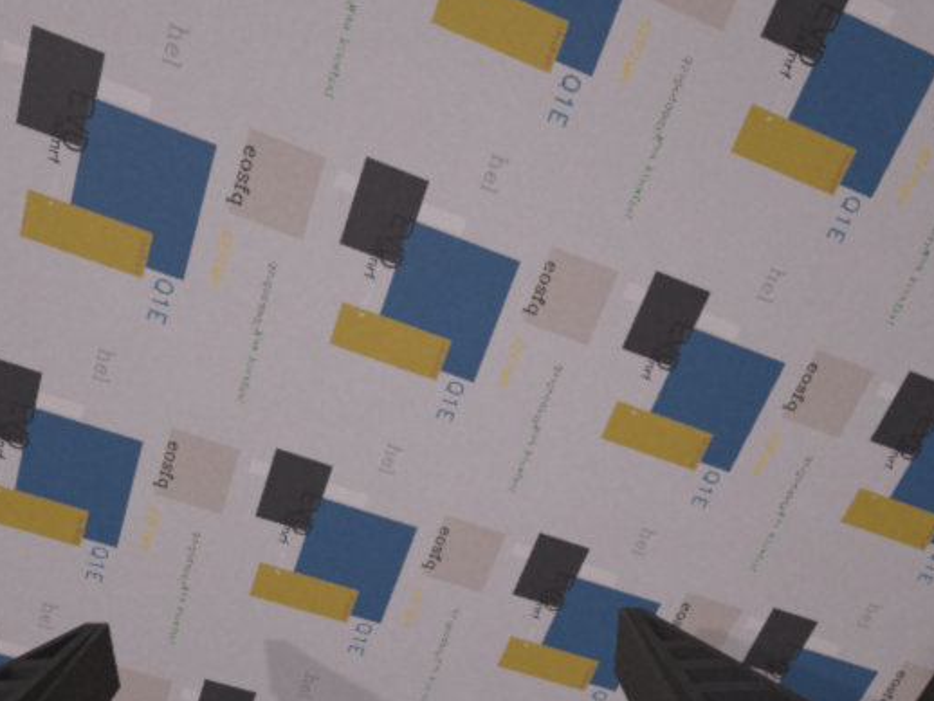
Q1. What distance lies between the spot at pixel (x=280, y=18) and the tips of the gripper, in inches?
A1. 3.9

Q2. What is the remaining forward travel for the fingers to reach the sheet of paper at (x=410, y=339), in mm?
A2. 21

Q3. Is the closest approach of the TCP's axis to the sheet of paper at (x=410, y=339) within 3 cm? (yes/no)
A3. no

